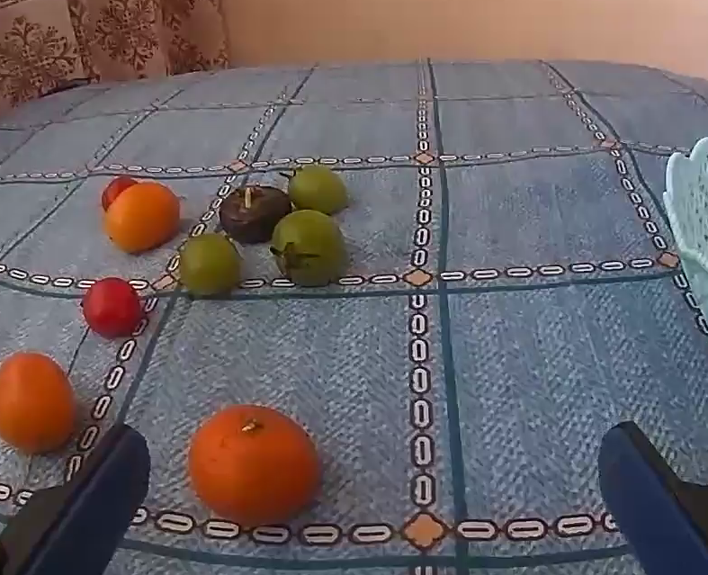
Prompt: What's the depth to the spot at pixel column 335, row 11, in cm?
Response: 111.7

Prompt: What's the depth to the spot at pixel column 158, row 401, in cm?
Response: 20.3

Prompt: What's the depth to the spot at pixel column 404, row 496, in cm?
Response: 16.4

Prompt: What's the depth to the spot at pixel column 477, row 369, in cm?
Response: 20.4

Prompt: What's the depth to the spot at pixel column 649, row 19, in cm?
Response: 100.2

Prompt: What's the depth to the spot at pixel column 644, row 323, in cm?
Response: 21.0

